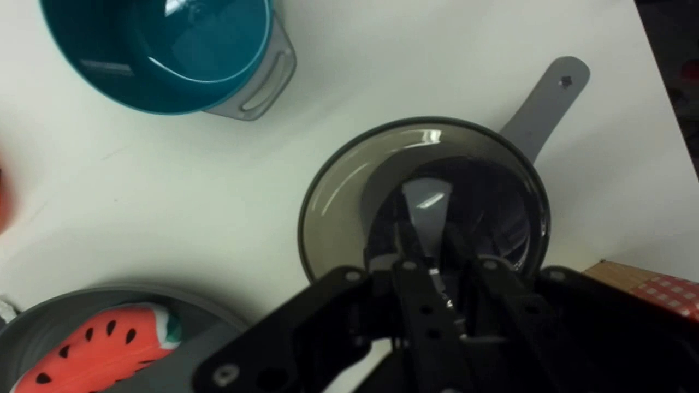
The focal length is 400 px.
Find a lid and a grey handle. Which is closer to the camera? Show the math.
Lid: at (430, 172), depth ≈ 17.3 cm
Grey handle: at (527, 130), depth ≈ 24.1 cm
Comparison: 17.3 < 24.1
Answer: lid
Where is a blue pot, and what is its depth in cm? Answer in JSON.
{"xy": [168, 53], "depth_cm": 27.8}
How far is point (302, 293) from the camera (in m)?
0.113
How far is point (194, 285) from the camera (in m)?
0.337
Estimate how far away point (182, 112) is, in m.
0.215
